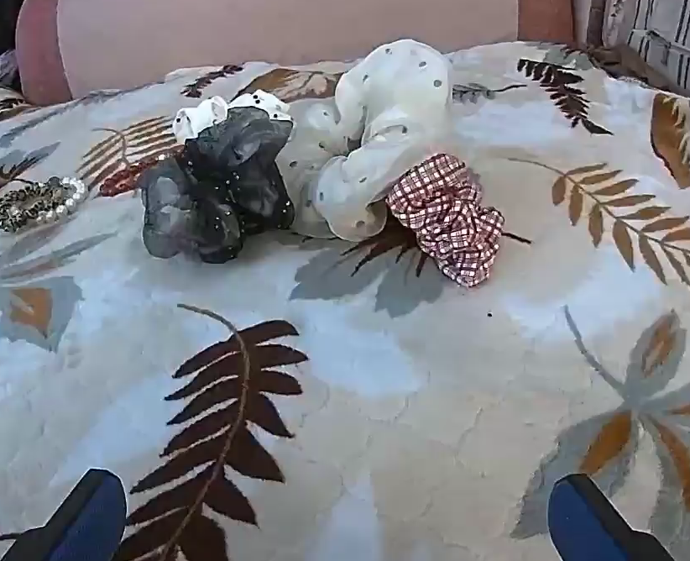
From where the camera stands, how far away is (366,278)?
0.273 meters

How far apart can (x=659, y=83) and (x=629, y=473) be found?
1.683 ft

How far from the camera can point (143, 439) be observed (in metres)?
0.194

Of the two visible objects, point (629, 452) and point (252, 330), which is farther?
point (252, 330)

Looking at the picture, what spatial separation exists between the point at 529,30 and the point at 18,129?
0.667 meters

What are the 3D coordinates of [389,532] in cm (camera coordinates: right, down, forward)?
(1.5, 8.6, 16.1)

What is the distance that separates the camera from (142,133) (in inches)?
17.47

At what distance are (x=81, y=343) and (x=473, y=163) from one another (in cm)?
28.7

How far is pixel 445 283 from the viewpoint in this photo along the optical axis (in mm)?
267

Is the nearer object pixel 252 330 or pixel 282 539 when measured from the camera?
pixel 282 539

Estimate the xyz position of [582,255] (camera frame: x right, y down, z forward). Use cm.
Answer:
(13.9, -1.7, 28.0)

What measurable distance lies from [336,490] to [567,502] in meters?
0.097

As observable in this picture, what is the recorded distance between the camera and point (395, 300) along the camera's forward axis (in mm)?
258

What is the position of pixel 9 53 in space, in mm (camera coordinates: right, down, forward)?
(-521, -372, 631)

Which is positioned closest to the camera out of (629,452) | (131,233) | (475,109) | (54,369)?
(629,452)

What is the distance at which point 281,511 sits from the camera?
169mm

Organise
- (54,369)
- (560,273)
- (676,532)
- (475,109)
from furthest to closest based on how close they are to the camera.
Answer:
(475,109), (560,273), (54,369), (676,532)

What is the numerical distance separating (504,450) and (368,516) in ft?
0.191

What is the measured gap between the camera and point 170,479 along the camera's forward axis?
0.179 meters

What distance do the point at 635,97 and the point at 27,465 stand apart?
58.5 centimetres

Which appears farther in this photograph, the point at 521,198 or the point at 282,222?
the point at 521,198

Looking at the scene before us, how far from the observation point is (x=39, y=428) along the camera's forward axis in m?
0.197

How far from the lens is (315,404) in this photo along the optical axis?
0.676 feet
